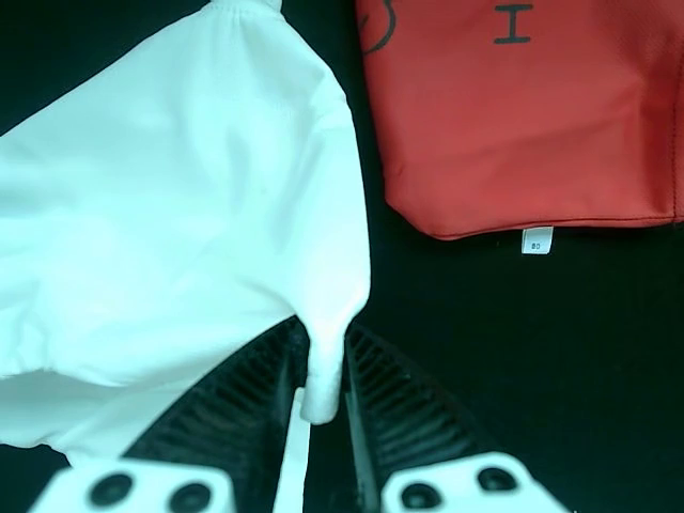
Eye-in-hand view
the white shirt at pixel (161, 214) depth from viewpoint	20.6 centimetres
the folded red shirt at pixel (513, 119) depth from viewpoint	21.7 centimetres
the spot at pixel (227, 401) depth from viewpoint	9.8 centimetres
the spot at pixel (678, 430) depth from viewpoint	26.4 centimetres
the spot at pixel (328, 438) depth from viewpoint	25.2 centimetres
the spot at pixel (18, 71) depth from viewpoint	22.8 centimetres
